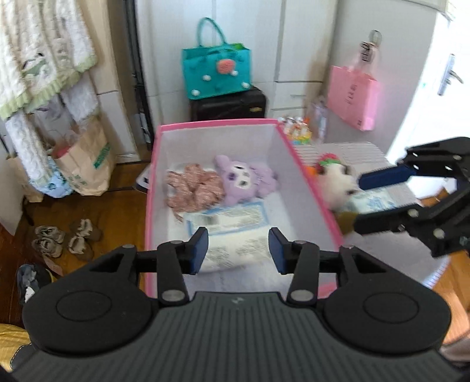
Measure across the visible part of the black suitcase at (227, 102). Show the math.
Physical size ≈ 35.8 cm
Edge pixels: (189, 105), (266, 101)
Size in the image = √((266 - 189)² + (105 - 101)²) = 77 px
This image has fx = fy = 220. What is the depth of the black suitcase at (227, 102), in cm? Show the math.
Distance from the camera = focal length × physical size / size in the image = 220 × 35.8 / 77 = 102.3 cm
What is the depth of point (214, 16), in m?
0.798
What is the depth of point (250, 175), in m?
0.373
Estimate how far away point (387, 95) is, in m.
0.772
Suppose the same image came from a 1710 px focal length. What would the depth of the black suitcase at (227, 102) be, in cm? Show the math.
Distance from the camera = focal length × physical size / size in the image = 1710 × 35.8 / 77 = 795.0 cm
